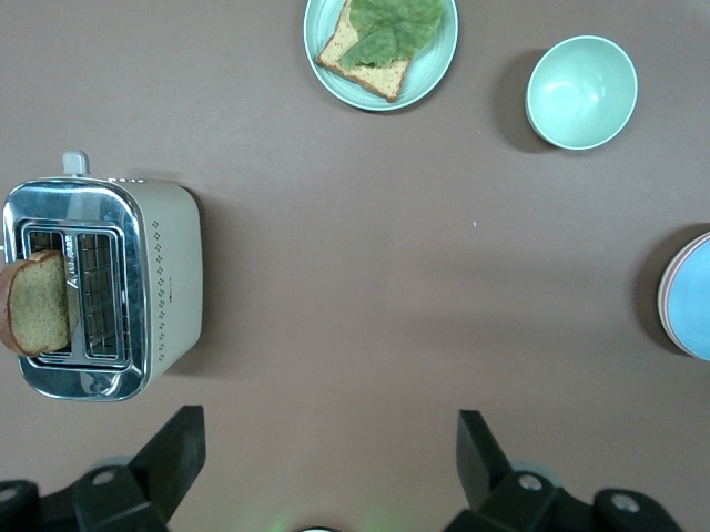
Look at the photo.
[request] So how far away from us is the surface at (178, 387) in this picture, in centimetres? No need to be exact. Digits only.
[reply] 67
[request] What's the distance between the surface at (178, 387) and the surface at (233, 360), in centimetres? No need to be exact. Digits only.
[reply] 10
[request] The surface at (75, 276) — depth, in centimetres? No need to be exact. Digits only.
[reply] 46
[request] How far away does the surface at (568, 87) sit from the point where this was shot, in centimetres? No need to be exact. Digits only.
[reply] 56
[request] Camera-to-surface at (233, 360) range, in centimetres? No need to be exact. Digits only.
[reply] 66
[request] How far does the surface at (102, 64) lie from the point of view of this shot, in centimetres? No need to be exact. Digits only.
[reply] 59
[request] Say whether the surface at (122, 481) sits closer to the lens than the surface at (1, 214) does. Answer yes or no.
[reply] yes
